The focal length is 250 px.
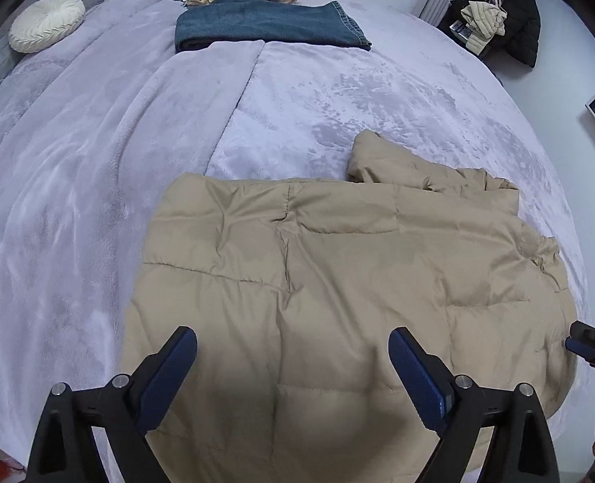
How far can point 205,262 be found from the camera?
158 millimetres

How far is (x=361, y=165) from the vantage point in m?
0.224

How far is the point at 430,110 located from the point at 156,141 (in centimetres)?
43.4

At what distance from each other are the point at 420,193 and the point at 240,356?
0.645 ft

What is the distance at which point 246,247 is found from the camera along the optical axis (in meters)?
0.168

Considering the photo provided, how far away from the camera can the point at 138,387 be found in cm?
5.9

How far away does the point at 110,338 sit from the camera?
15.8 cm

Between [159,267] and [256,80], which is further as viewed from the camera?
[256,80]

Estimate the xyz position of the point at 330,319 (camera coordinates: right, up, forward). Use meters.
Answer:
(0.020, -0.047, 0.145)

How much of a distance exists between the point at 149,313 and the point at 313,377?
111mm

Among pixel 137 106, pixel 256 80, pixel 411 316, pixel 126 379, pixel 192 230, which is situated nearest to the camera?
pixel 126 379

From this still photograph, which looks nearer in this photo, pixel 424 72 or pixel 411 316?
pixel 411 316

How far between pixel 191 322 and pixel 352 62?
0.509 m

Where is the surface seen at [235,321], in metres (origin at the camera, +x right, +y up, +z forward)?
(-0.037, -0.048, 0.141)

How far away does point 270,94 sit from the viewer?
31.6 centimetres

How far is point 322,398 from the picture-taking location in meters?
0.127

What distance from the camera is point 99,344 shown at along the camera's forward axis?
153mm

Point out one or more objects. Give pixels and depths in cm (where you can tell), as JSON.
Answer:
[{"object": "lilac plush blanket", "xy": [87, 184], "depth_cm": 19.4}, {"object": "tan puffer jacket", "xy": [330, 290]}]
